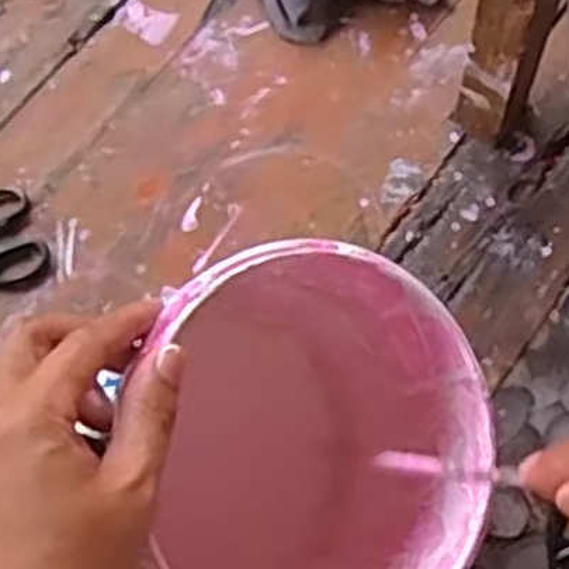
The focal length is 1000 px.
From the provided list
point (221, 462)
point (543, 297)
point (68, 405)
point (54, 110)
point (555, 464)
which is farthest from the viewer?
point (54, 110)

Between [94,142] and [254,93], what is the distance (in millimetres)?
121

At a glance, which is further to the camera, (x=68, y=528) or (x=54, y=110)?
(x=54, y=110)

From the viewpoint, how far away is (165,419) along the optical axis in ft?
1.274

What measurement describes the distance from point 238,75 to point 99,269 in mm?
179

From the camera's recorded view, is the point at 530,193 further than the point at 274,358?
Yes

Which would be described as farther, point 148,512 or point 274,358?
point 274,358

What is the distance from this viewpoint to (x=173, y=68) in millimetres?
746

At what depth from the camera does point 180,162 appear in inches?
28.33

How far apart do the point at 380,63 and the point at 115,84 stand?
0.197m

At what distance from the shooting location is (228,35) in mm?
752

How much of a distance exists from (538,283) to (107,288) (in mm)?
294

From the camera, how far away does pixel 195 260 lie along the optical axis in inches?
27.32

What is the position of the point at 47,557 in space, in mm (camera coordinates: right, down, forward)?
(-77, 88, 336)

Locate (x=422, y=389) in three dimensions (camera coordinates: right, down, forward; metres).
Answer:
(0.072, 0.055, 0.523)

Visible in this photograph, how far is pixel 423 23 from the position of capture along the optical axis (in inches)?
29.88

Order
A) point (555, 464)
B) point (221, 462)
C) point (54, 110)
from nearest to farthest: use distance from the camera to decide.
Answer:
point (555, 464) < point (221, 462) < point (54, 110)

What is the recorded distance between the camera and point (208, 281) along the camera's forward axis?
0.430 m

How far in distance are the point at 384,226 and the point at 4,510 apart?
0.402 m

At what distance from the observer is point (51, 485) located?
13.59 inches

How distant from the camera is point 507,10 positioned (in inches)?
22.15

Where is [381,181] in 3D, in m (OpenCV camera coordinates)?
(0.069, -0.073, 0.704)

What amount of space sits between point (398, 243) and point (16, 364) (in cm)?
35.3
